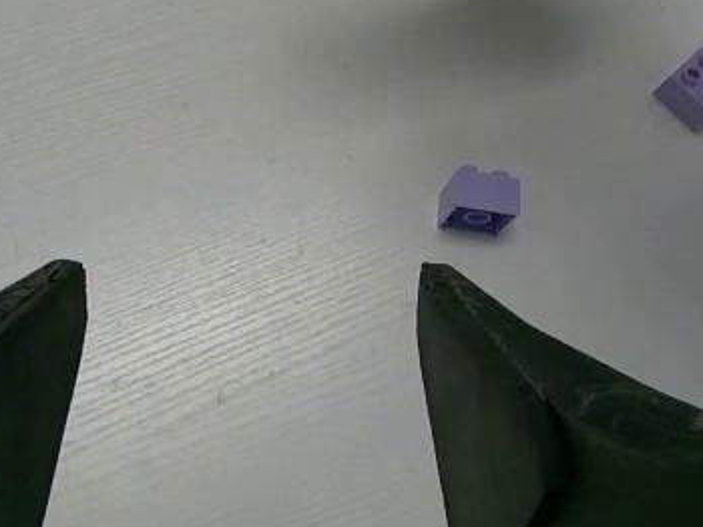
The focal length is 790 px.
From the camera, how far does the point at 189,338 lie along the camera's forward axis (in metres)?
0.370

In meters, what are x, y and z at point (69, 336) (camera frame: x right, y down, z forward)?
(-0.050, 0.013, 0.138)

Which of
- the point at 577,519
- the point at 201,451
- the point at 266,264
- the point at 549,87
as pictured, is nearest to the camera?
the point at 577,519

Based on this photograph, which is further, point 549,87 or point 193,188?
point 549,87

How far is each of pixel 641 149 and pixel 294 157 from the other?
7.55 inches

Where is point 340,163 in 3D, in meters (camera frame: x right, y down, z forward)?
(-0.006, -0.052, 0.410)

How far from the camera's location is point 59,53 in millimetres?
401

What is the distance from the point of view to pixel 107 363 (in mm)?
360

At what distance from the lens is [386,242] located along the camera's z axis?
0.402 meters

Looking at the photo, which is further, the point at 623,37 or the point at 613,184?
the point at 623,37

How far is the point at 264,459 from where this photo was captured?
1.183 ft

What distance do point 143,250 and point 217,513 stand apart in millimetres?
126

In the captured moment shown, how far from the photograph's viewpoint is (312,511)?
358mm

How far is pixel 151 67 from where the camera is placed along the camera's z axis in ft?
1.339

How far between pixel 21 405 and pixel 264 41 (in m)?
0.343

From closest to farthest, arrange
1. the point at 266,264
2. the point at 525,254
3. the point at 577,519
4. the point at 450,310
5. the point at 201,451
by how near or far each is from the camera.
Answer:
the point at 577,519 → the point at 450,310 → the point at 201,451 → the point at 266,264 → the point at 525,254

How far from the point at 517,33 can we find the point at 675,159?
0.365 ft

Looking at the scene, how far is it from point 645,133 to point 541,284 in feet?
0.371

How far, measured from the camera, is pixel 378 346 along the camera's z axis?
0.385 meters

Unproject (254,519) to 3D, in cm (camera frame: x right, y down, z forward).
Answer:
(-4.3, 11.1, 35.3)

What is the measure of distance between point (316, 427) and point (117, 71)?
21.0 centimetres

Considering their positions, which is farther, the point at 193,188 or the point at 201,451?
the point at 193,188

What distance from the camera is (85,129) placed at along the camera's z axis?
0.391 meters
